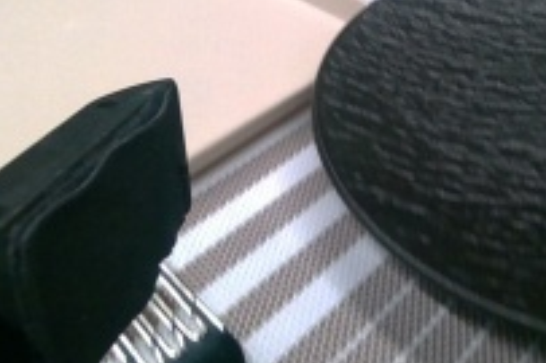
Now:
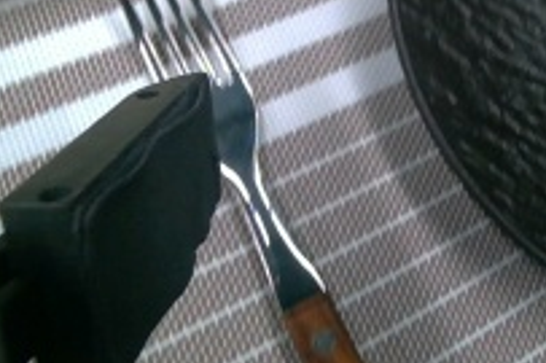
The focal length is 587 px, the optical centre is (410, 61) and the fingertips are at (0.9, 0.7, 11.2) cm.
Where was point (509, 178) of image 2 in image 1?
[514, 285]
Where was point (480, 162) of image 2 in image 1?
[479, 281]
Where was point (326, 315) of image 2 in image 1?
out of view
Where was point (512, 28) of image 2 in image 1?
[456, 176]
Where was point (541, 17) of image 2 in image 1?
[478, 161]
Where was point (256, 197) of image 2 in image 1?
out of view
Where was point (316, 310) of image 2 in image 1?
out of view
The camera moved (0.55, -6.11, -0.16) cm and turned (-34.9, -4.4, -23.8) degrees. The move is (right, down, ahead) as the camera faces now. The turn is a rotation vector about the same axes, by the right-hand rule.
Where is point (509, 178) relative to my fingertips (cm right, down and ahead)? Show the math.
In image 1: (514, 285)
Lens distortion: small
Corrected for the turn = (514, 285) rotated by (34.9, 4.4, 23.8) degrees = (532, -43)
Shift in y = -43 - 178 = -221 px
Pixels from centre = -43 - 61 = -104 px
Depth = (focal length * move down - pixels from centre * move ahead) / shift = (587 * (-6.11) - (-104) * (-0.16)) / (-221) = (-3586.57 - 16.64) / (-221) = -3603.21 / (-221) = 16.3 cm
Right of the camera = (x - centre x) * depth / focal length = (509 - 410) * 16.3 / 587 = 2.7 cm
Down from the camera = (y - centre y) * depth / focal length = (178 - 61) * 16.3 / 587 = 3.2 cm
Offset = (right, down, depth) - fingertips = (2.7, 3.2, 16.3) - (0.9, 0.7, 11.2) = (1.8, 2.5, 5.1) cm
Between the fingers? no
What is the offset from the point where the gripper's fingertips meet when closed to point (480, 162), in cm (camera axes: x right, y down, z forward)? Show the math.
In image 1: (479, 281)
Lens distortion: small
Corrected for the turn = (479, 281) rotated by (34.9, 4.4, 23.8) degrees = (503, -60)
Shift in y = -60 - 162 = -222 px
Pixels from centre = -60 - 61 = -121 px
Depth = (focal length * move down - pixels from centre * move ahead) / shift = (587 * (-6.11) - (-121) * (-0.16)) / (-222) = (-3586.57 - 19.36) / (-222) = -3605.93 / (-222) = 16.2 cm
Right of the camera = (x - centre x) * depth / focal length = (480 - 410) * 16.2 / 587 = 1.9 cm
Down from the camera = (y - centre y) * depth / focal length = (162 - 61) * 16.2 / 587 = 2.8 cm
Offset = (right, down, depth) - fingertips = (1.9, 2.8, 16.2) - (0.9, 0.7, 11.2) = (1.0, 2.1, 5.0) cm
Between the fingers? no
